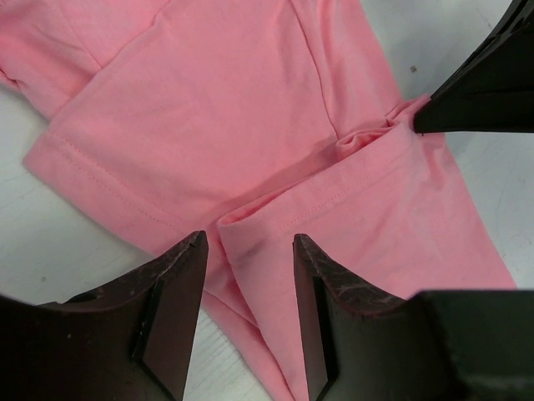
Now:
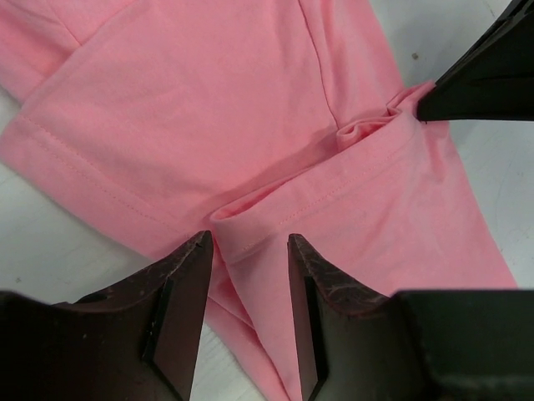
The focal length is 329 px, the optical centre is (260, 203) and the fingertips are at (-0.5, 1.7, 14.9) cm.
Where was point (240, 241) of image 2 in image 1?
[244, 244]
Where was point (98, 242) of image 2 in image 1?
[115, 245]
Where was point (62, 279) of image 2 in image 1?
[82, 278]
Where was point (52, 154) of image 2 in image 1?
[75, 165]
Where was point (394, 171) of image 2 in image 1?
[391, 179]
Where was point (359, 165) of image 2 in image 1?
[357, 174]
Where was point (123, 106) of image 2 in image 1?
[138, 121]
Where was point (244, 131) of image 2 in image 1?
[249, 142]
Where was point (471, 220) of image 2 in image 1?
[470, 226]
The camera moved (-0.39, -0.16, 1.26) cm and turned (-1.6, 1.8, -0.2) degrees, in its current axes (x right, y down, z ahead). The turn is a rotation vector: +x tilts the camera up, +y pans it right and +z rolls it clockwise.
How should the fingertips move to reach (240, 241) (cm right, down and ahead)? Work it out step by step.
Match in image 1: (244, 244)
Lens distortion: small
Without the rotation = (244, 244) rotated by (1.6, -1.8, 0.2) degrees = (234, 235)
Shift in x = 234 - 240 = -6 px, too small to triangulate
Estimated depth ≈ 15.8 cm
Right of the camera = (x - centre x) * depth / focal length = (240 - 260) * 15.8 / 329 = -1.0 cm
Down from the camera = (y - centre y) * depth / focal length = (241 - 203) * 15.8 / 329 = 1.8 cm
From the fingertips = (right, down, depth) - fingertips = (-1.0, 1.8, 15.8) - (-0.5, 1.7, 14.9) = (-0.5, 0.1, 0.9) cm
Is that point where the fingertips would close? yes
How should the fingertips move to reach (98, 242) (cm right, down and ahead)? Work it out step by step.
Match in image 1: (115, 245)
Lens distortion: small
Without the rotation = (115, 245) rotated by (1.6, -1.8, 0.2) degrees = (103, 236)
Shift in y = 236 - 242 = -6 px, too small to triangulate
Estimated depth ≈ 15.7 cm
Right of the camera = (x - centre x) * depth / focal length = (98 - 260) * 15.7 / 329 = -7.7 cm
Down from the camera = (y - centre y) * depth / focal length = (242 - 203) * 15.7 / 329 = 1.9 cm
From the fingertips = (right, down, depth) - fingertips = (-7.7, 1.9, 15.7) - (-0.5, 1.7, 14.9) = (-7.2, 0.2, 0.8) cm
Is that point where the fingertips would close? no
